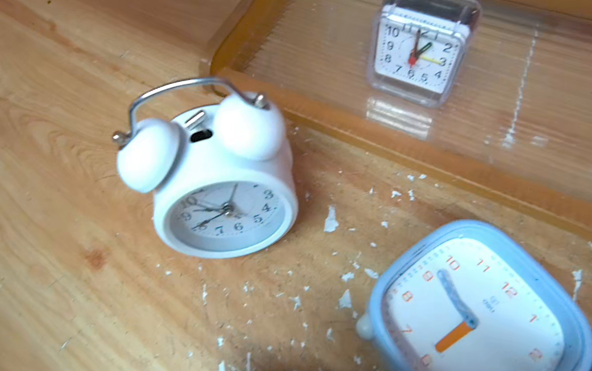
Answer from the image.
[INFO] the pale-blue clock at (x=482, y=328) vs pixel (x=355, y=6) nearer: The pale-blue clock at (x=482, y=328)
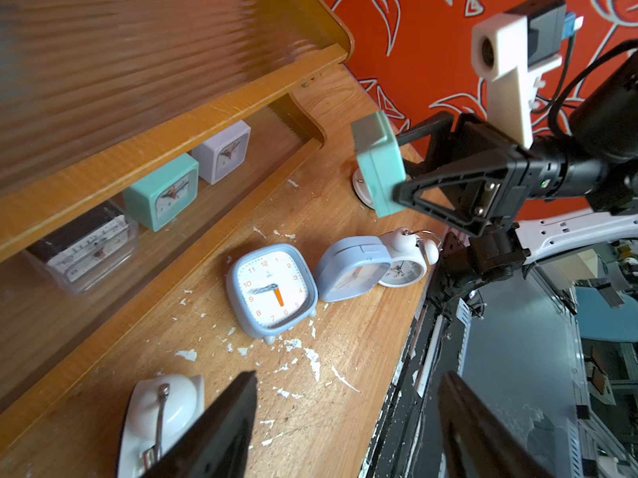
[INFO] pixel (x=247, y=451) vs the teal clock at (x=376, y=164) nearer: Pixel (x=247, y=451)
